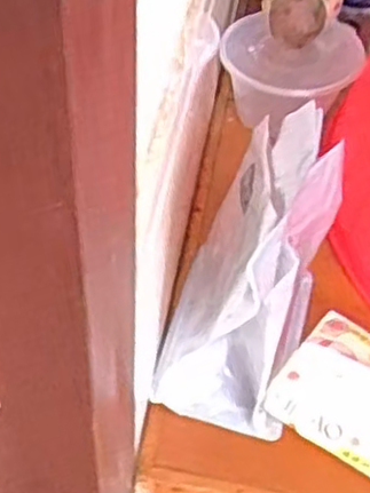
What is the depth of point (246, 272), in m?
0.584
